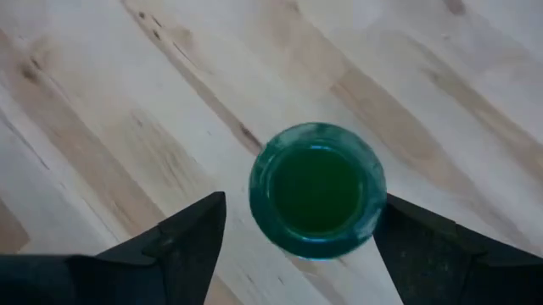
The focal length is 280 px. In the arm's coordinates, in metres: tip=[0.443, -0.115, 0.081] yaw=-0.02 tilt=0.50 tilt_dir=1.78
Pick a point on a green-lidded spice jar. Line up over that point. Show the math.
Green-lidded spice jar: at (316, 190)
Where the gripper would land: (298, 202)
Gap right in the image ≈ 0.007 m
Gap up in the image ≈ 0.005 m
Image right, in the arm's axes = (cos(yaw), sin(yaw)) = (cos(-0.02), sin(-0.02)) = (1.000, -0.020)
Image up, in the arm's axes = (-sin(yaw), cos(yaw)) = (0.020, 1.000)
Move = gap right · image right + gap up · image up = 0.007 · (1.000, -0.020) + 0.005 · (0.020, 1.000) = (0.007, 0.005) m
New position = tip + move = (0.443, -0.115) + (0.007, 0.005) = (0.450, -0.110) m
Distance to move = √(0.007² + 0.005²) = 0.009 m
Lined up to begin with (within 0.02 m)? 0.009 < 0.02, so yes
